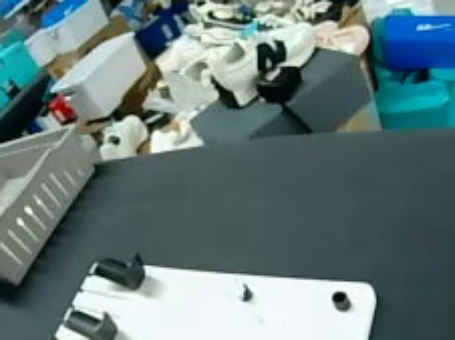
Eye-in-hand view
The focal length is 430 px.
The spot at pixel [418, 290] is 0.0 centimeters above the tabletop.
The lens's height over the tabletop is 26.6 centimeters.
